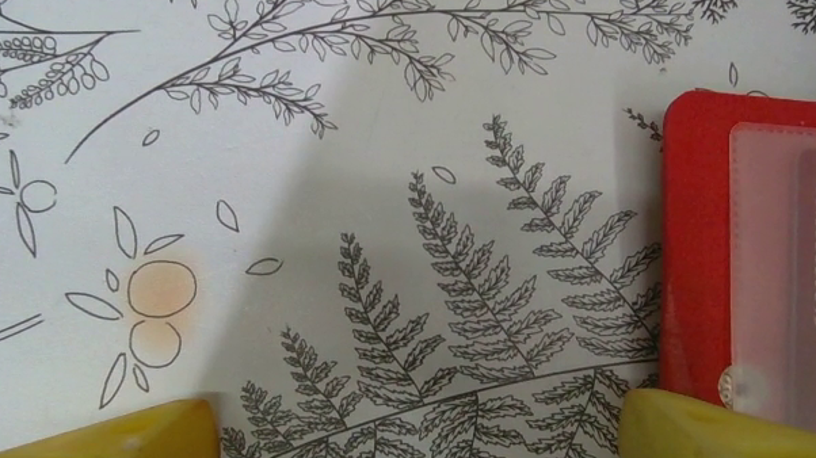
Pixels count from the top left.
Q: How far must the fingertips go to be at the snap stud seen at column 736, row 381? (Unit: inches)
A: 2.3
